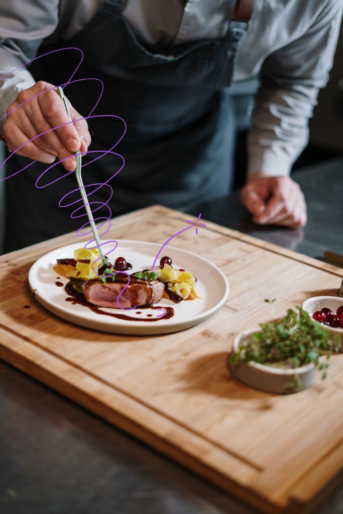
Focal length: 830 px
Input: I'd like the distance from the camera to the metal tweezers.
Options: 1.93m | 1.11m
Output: 1.11m
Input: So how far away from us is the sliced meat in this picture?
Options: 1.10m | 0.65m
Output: 1.10m
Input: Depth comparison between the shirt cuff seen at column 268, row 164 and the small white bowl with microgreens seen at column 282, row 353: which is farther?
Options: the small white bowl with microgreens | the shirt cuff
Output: the shirt cuff
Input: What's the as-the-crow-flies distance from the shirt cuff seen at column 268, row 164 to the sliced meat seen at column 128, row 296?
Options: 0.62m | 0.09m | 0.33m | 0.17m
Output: 0.62m
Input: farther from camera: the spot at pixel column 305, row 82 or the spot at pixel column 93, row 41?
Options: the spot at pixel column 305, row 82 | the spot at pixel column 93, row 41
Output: the spot at pixel column 305, row 82
